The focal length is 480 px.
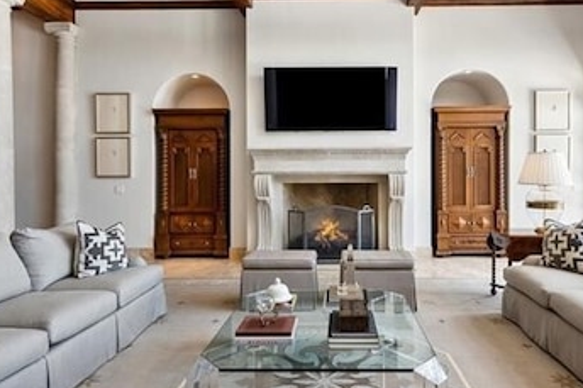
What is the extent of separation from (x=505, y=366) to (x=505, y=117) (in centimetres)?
425

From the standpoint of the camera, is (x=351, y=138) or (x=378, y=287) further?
(x=351, y=138)

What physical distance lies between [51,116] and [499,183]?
245 inches

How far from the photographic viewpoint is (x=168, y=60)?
662 cm

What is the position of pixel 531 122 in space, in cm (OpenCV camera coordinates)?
(328, -97, 627)

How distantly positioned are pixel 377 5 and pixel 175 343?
4659mm

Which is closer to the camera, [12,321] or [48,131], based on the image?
[12,321]

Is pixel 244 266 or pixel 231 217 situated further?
pixel 231 217

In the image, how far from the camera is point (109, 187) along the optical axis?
269 inches

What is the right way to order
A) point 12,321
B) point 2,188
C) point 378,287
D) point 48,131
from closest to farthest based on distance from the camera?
point 12,321 < point 378,287 < point 2,188 < point 48,131

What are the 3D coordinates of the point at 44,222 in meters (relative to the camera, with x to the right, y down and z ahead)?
(-3.37, 0.38, 6.98)

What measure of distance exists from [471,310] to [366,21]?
382cm

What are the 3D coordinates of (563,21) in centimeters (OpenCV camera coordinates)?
(369, -234, 613)

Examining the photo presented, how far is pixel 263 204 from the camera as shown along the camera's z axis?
632 centimetres

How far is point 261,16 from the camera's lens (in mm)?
6108

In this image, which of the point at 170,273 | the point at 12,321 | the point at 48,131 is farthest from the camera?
the point at 48,131

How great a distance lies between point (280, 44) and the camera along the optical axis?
6137 mm

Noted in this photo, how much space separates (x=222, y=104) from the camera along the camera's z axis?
7200 millimetres

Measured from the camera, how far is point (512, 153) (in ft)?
20.8

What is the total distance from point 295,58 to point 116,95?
2517 millimetres

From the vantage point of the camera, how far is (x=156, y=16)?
6.60 metres

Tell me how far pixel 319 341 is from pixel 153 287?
1.89 meters

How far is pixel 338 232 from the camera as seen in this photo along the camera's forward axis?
6513mm
